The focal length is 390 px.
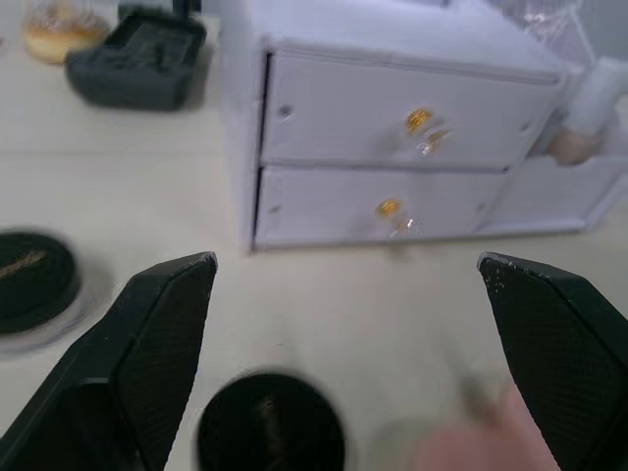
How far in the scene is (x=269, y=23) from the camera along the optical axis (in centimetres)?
17.3

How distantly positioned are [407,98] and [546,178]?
135 mm

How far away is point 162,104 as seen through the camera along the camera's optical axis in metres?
0.337

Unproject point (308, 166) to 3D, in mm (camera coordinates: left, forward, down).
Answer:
(2, 201, -35)

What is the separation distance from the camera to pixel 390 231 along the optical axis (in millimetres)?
245

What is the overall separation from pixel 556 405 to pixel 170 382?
7.1 centimetres

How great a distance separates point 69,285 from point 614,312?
19.1cm

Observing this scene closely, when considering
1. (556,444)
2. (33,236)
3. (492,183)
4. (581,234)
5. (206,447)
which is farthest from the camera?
(581,234)

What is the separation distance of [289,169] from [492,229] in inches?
6.32

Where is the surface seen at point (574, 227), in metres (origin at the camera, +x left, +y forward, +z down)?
(-0.203, 0.297, -0.005)

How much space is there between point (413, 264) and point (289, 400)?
0.432 ft

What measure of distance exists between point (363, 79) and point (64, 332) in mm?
178

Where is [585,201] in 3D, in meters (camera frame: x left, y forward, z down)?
(-0.205, 0.287, -0.024)

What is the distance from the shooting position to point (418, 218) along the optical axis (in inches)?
9.56

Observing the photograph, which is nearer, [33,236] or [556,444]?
[556,444]

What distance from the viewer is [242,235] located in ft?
0.753

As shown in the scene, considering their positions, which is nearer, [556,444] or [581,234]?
[556,444]

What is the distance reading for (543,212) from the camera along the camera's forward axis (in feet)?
0.920

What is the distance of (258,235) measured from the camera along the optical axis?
226mm

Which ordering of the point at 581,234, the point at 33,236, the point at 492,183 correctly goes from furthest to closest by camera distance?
1. the point at 581,234
2. the point at 492,183
3. the point at 33,236

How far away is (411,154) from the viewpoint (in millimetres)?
208

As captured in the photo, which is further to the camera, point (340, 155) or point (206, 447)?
point (340, 155)

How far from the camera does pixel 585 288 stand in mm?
72
